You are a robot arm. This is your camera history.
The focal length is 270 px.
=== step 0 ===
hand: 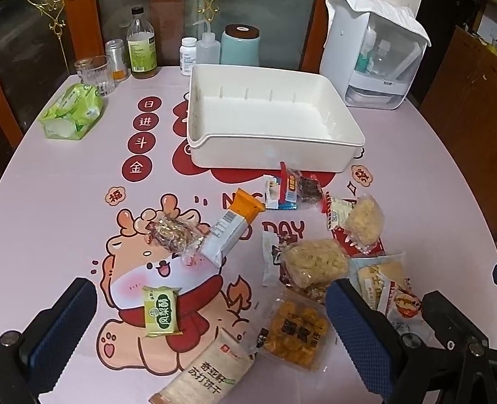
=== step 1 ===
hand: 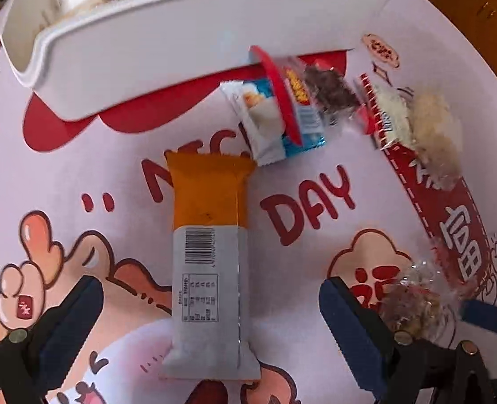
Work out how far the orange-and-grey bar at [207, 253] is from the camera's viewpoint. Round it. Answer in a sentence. The distance from the camera to the orange-and-grey bar at [207, 253] comes out to 14cm.
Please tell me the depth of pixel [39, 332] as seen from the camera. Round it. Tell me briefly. Pixel [39, 332] is at a depth of 6cm.
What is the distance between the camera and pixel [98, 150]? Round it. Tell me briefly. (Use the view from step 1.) Along the camera's viewing axis, pixel [98, 150] is 16cm out.
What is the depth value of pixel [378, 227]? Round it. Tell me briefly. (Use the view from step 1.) The image puts pixel [378, 227] at a depth of 18cm.
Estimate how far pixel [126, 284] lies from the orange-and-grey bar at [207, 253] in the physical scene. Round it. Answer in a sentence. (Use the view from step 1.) The orange-and-grey bar at [207, 253] and pixel [126, 284] sit about 5cm from each other.
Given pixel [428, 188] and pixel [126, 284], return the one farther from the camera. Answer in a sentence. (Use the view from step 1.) Of the pair pixel [428, 188] and pixel [126, 284], the one farther out is pixel [428, 188].
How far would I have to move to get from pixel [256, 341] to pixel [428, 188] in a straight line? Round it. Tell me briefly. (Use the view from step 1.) The real-world distance between pixel [256, 341] and pixel [428, 188] is approximately 19cm.
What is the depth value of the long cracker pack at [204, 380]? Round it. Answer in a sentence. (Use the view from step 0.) Along the camera's viewing axis, the long cracker pack at [204, 380] is 27cm out.
